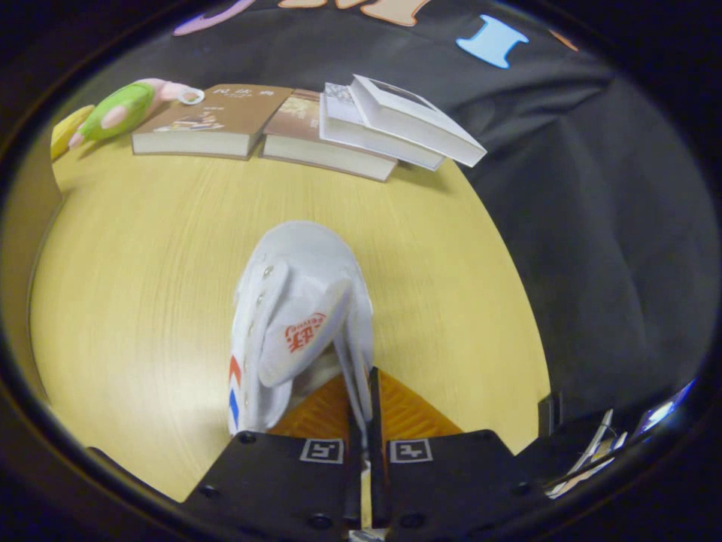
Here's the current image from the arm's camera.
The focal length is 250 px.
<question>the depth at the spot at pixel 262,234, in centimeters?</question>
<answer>The spot at pixel 262,234 sits about 21.0 cm away.</answer>
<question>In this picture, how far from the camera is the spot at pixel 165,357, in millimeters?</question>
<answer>The spot at pixel 165,357 sits about 123 mm away.</answer>
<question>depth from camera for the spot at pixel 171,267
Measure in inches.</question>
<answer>6.2 in, roughly.</answer>
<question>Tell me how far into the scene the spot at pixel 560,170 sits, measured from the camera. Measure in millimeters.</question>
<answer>The camera is 552 mm from the spot at pixel 560,170.</answer>
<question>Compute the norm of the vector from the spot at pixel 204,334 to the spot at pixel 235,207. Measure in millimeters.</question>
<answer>My estimate is 139 mm.</answer>
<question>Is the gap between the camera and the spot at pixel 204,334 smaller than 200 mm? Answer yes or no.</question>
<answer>yes</answer>
